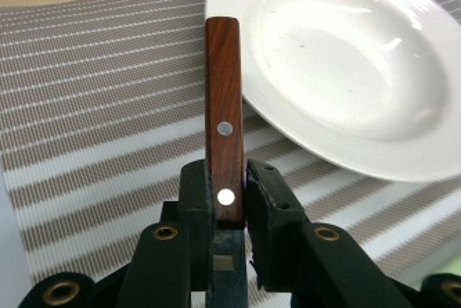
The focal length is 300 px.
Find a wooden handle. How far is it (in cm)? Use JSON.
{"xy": [223, 129], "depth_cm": 9.5}
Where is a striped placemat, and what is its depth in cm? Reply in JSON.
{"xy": [92, 64], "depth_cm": 19.6}
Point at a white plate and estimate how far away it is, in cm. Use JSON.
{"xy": [368, 79], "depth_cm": 22.8}
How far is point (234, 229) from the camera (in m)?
0.085
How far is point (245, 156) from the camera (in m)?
0.188
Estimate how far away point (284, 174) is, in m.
0.187
